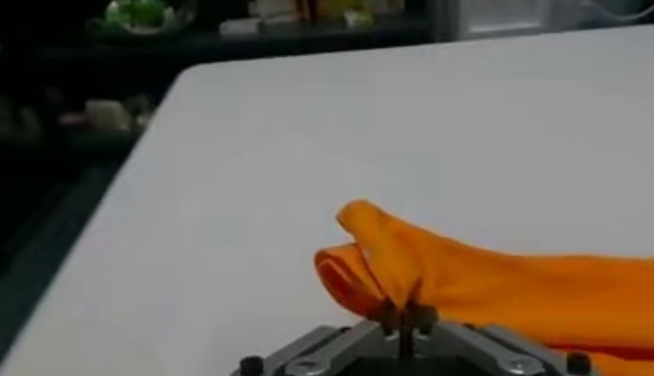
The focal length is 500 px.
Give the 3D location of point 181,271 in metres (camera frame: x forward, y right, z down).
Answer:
(0.337, -0.095, 0.055)

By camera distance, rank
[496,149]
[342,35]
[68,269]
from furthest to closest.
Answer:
1. [342,35]
2. [496,149]
3. [68,269]

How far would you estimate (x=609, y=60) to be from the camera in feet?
1.665

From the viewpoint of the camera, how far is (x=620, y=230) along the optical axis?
0.310 metres

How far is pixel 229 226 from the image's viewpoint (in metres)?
0.368

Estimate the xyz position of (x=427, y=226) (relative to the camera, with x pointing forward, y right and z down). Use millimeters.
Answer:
(340, 71, 27)

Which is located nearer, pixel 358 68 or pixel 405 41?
pixel 358 68

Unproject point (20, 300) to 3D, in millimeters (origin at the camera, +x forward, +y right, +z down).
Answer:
(1462, -855, 314)

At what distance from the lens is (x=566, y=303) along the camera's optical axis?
0.877 feet

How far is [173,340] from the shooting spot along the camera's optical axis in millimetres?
292

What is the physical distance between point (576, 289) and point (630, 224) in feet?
0.268

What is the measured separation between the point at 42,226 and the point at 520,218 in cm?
175.9

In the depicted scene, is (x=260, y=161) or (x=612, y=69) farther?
(x=612, y=69)

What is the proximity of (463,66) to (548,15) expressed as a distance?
1198 millimetres

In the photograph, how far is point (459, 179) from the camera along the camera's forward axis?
0.378m

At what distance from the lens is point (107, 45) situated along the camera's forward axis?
172.8cm

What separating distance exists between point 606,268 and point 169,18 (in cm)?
163.8

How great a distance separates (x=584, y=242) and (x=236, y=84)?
39.7 cm

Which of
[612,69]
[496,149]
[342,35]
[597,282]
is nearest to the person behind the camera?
[597,282]

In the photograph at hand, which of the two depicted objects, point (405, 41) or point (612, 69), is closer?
point (612, 69)

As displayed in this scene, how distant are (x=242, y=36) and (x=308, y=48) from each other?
0.224 metres

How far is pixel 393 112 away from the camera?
47.3cm

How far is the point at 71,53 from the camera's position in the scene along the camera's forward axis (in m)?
1.732
